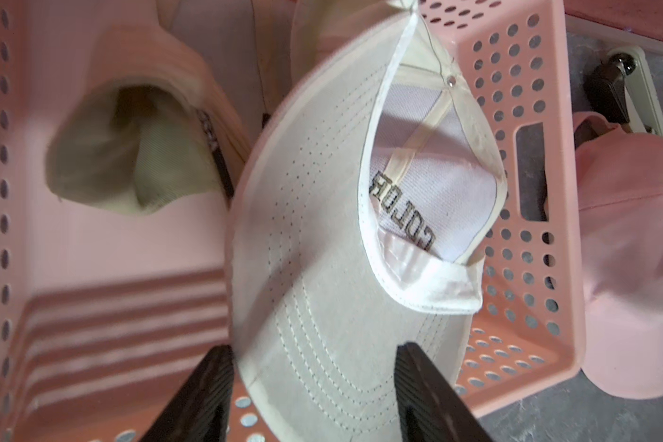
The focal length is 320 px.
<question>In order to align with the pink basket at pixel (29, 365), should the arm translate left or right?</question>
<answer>Left.</answer>
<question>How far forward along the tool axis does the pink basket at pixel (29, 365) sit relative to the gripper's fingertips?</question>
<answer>1.7 inches.</answer>
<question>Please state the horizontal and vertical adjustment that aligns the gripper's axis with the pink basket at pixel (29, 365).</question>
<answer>Left by 5.7 inches; down by 2.5 inches.</answer>
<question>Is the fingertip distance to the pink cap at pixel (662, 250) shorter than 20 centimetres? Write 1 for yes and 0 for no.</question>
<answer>0</answer>
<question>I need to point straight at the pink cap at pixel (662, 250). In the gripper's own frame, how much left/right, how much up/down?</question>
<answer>Right by 11.3 inches; down by 3.1 inches.</answer>
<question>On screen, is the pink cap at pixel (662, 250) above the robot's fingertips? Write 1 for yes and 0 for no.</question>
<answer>1.</answer>
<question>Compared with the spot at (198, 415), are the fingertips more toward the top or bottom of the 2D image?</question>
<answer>Top.</answer>
